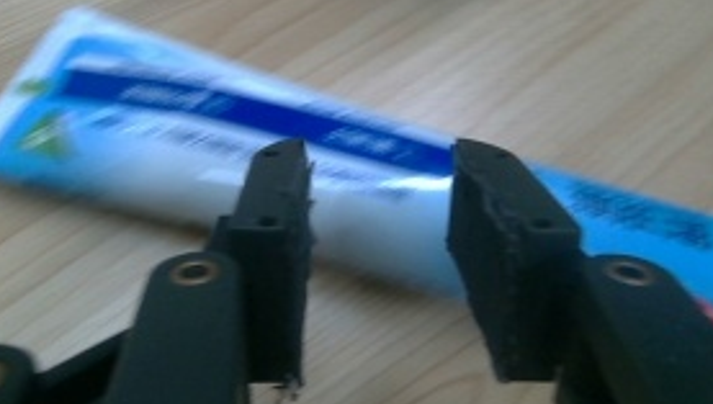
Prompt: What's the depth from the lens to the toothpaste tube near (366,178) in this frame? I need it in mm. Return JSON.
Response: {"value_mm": 125}

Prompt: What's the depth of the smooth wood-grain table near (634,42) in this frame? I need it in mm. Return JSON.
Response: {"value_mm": 200}

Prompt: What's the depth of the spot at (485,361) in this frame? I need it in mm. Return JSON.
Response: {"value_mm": 143}

